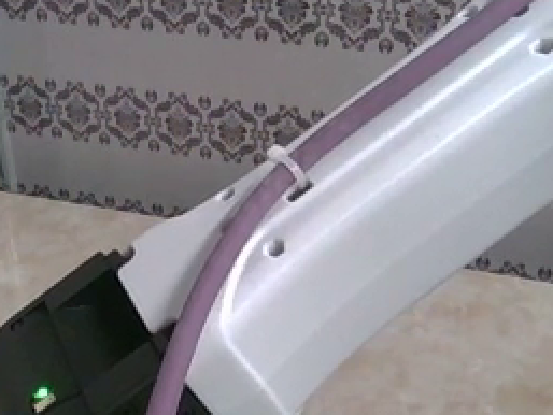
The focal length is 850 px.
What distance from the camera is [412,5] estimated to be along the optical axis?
0.78 meters

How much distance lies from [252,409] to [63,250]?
0.61 metres

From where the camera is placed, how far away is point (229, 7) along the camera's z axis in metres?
0.83

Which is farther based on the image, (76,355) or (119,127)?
(119,127)

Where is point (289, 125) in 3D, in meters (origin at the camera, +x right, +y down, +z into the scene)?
(0.011, -0.080, 0.868)

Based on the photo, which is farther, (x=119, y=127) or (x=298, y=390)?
(x=119, y=127)

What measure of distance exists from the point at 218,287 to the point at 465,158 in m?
0.08

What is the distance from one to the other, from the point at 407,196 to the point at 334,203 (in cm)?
2.0

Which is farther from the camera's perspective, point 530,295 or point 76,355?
point 530,295

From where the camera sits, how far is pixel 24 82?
937mm

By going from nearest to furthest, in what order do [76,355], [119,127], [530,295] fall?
1. [76,355]
2. [530,295]
3. [119,127]

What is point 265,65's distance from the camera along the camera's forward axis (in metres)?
0.85

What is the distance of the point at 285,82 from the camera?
2.784 ft

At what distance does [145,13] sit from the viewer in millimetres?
858

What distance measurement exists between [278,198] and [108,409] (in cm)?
7.6

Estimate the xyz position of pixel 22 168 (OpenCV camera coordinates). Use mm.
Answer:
(-302, -46, 994)

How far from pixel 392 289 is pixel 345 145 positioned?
45 mm

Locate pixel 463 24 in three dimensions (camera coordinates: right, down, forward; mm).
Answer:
(55, -54, 264)

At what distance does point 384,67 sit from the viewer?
0.81 metres

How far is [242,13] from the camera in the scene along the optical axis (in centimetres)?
82.9

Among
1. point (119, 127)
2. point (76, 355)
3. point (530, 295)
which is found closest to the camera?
point (76, 355)

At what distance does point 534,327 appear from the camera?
0.72 metres

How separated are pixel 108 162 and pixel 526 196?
743 millimetres
